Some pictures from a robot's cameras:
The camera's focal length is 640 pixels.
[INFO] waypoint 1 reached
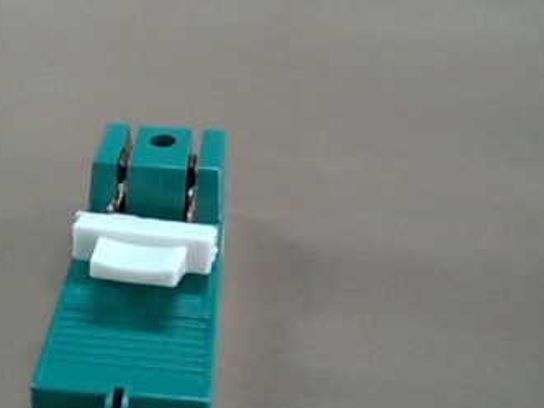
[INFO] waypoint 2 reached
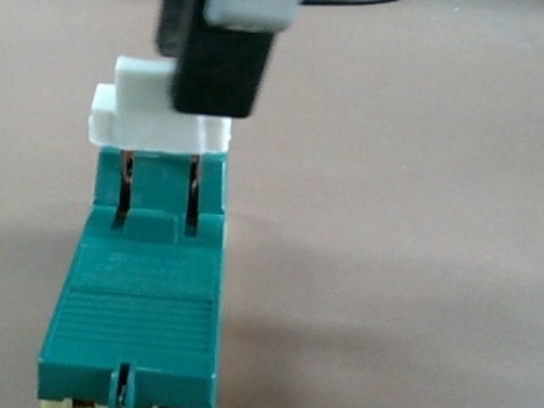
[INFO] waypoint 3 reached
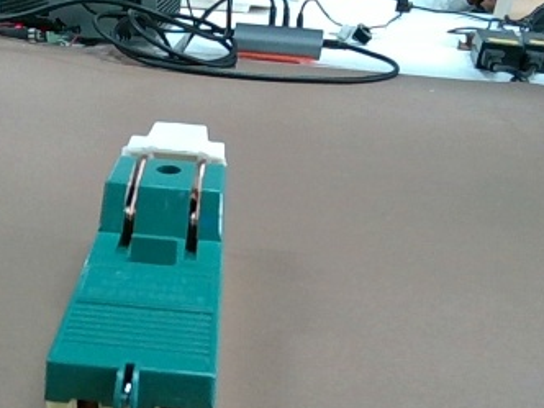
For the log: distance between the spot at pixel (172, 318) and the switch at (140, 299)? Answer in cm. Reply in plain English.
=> Looks like 1.3 cm.
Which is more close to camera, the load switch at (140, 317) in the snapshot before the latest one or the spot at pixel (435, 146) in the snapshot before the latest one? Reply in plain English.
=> Pretty sure it's the load switch at (140, 317) in the snapshot before the latest one.
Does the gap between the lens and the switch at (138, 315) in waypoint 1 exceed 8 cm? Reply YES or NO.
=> YES.
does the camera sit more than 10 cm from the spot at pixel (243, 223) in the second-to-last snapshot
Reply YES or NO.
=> YES.
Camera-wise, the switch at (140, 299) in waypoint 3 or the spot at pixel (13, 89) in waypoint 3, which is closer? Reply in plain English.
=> The switch at (140, 299) in waypoint 3, it seems.
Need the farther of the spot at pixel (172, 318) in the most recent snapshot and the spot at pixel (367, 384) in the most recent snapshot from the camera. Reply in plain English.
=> It would be the spot at pixel (367, 384) in the most recent snapshot.
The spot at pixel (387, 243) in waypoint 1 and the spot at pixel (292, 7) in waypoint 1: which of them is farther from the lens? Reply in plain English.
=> The spot at pixel (292, 7) in waypoint 1 is the more distant one.
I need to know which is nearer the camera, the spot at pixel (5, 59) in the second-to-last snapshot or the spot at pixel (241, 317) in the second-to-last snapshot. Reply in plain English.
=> the spot at pixel (241, 317) in the second-to-last snapshot
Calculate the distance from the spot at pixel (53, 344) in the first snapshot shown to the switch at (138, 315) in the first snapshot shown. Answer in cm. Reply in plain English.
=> ~2.3 cm
